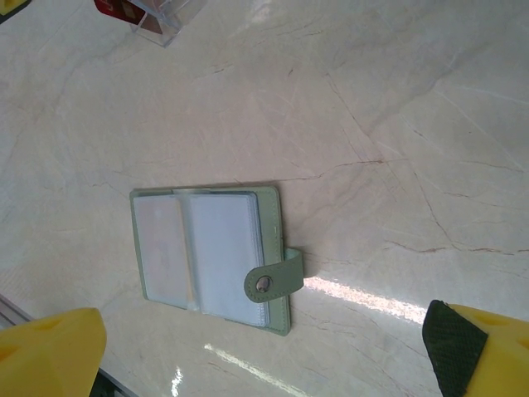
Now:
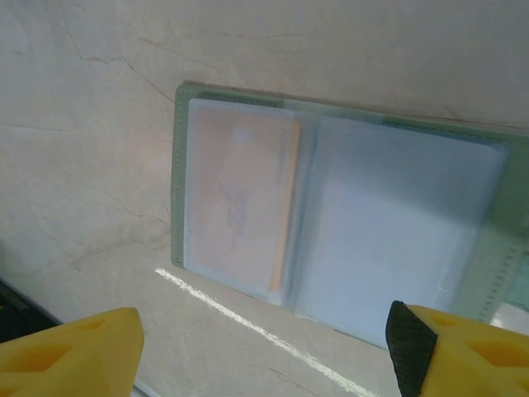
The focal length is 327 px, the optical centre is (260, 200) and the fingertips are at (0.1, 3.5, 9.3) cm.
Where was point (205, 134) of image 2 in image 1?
[143, 216]
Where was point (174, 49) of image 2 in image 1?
[127, 173]
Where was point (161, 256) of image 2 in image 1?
[139, 295]
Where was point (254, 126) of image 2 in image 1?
[161, 207]
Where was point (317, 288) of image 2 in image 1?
[208, 293]
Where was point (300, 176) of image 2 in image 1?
[186, 230]
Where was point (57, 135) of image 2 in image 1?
[82, 231]
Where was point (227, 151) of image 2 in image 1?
[153, 223]
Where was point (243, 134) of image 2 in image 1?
[158, 212]
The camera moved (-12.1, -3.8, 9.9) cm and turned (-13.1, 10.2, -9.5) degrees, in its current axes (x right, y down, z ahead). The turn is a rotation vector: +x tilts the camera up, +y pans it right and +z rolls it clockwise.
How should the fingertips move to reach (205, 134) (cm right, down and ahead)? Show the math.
In image 1: (143, 216)
Lens distortion: small
Corrected for the turn = (143, 216) rotated by (13.1, -10.2, 9.5) degrees = (74, 112)
Disparity in x = 74 - 205 = -131 px
Pixels from centre = 74 - 260 = -186 px
Depth = (focal length * move right - pixels from centre * move ahead) / disparity = (327 * (-12.1) - (-186) * 9.9) / (-131) = (-3956.7 - (-1841.4)) / (-131) = -2115.3 / (-131) = 16.1 cm
Right of the camera = (x - centre x) * depth / focal length = (205 - 260) * 16.1 / 327 = -2.7 cm
Down from the camera = (y - centre y) * depth / focal length = (134 - 200) * 16.1 / 327 = -3.2 cm
Offset = (right, down, depth) - fingertips = (-2.7, -3.2, 16.1) - (0.1, 3.5, 9.3) = (-2.8, -6.7, 6.8) cm
Between the fingers? no
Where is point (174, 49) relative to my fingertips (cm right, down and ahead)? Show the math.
In image 1: (127, 173)
Lens distortion: small
Corrected for the turn = (127, 173) rotated by (13.1, -10.2, 9.5) degrees = (57, 57)
Disparity in x = 57 - 174 = -117 px
Pixels from centre = 57 - 260 = -203 px
Depth = (focal length * move right - pixels from centre * move ahead) / disparity = (327 * (-12.1) - (-203) * 9.9) / (-117) = (-3956.7 - (-2009.7)) / (-117) = -1947 / (-117) = 16.6 cm
Right of the camera = (x - centre x) * depth / focal length = (174 - 260) * 16.6 / 327 = -4.4 cm
Down from the camera = (y - centre y) * depth / focal length = (49 - 200) * 16.6 / 327 = -7.7 cm
Offset = (right, down, depth) - fingertips = (-4.4, -7.7, 16.6) - (0.1, 3.5, 9.3) = (-4.5, -11.2, 7.3) cm
Between the fingers? no
